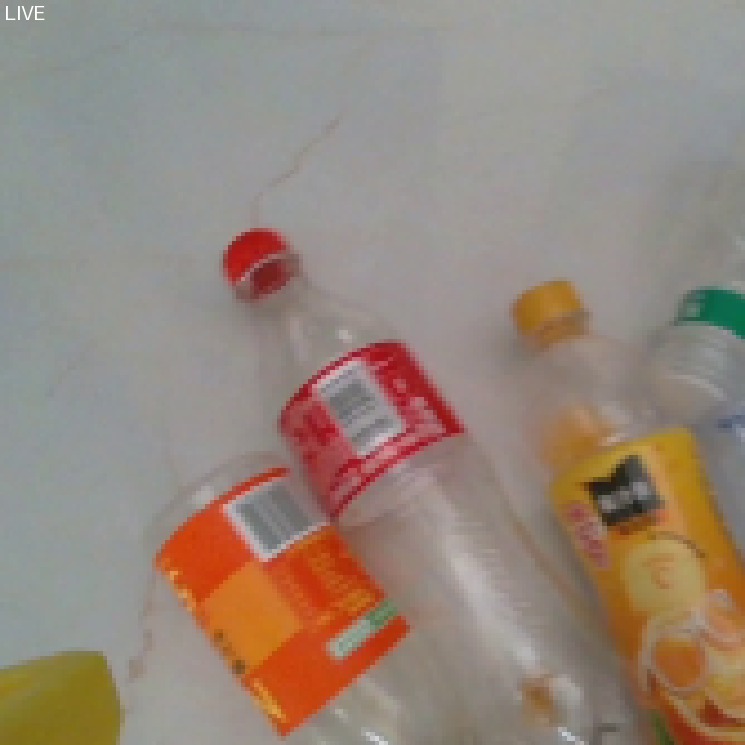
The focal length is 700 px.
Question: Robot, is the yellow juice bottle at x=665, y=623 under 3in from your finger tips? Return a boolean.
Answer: False

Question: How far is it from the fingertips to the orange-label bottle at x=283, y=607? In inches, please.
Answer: 5.7in.

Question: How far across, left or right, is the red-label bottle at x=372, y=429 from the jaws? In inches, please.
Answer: 1.2in left.

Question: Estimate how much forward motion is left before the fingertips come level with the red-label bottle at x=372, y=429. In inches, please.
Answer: 6.0in.

